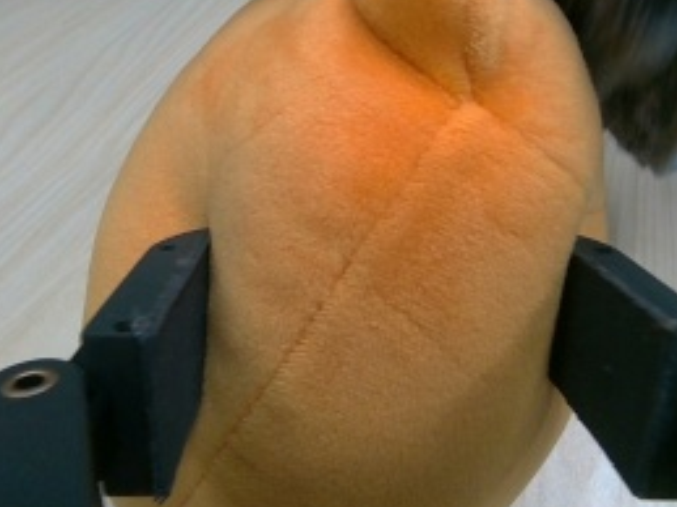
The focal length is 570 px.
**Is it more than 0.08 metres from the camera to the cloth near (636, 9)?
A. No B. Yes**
B.

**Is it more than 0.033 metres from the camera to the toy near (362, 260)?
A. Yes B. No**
A.

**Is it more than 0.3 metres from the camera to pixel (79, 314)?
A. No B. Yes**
A.

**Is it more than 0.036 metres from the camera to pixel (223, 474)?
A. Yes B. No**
A.

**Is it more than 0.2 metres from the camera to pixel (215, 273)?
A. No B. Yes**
A.

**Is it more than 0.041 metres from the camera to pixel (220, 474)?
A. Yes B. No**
A.

